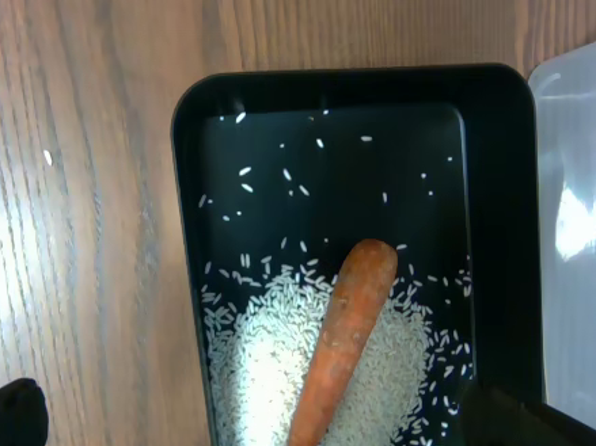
If the gripper swept sideways toward the carrot at pixel (340, 345), which of its sides, left or right, would the gripper reach last, as seen from the camera?
Right.
After turning this image 90 degrees to the right, is the black bin at pixel (492, 161) in the top or bottom half?
Bottom.
